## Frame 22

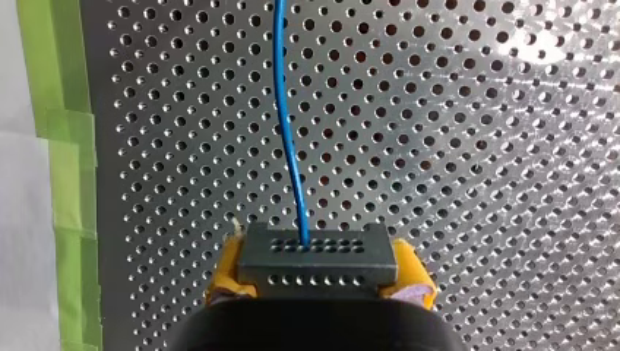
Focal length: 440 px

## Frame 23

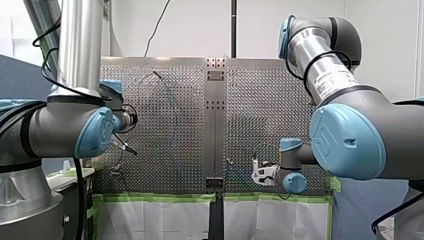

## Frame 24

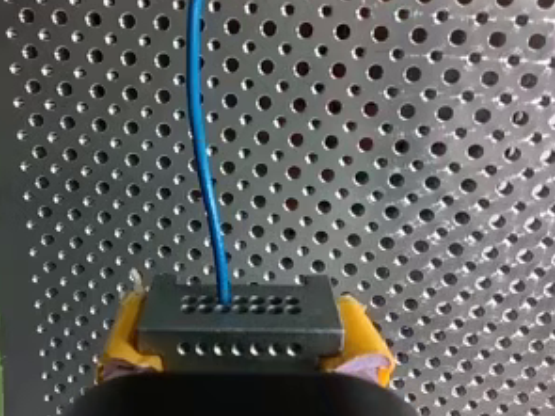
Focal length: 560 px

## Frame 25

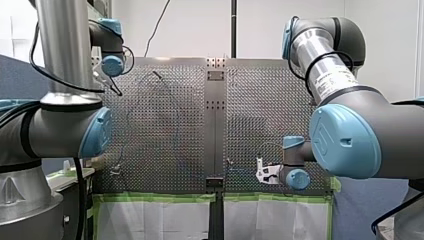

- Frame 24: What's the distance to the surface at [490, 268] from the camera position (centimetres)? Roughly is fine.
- Roughly 36 centimetres from the viewpoint.
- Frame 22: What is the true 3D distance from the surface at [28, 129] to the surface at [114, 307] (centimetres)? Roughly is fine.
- About 18 centimetres, straight-line.
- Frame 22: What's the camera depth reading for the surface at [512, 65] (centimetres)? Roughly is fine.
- Its depth is about 33 centimetres.
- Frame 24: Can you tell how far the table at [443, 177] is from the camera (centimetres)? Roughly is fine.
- The camera is 34 centimetres from the table at [443, 177].
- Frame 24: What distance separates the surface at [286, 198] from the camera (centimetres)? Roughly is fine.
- That's 35 centimetres.
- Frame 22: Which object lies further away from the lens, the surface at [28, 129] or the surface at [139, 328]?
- My answer is the surface at [139, 328].
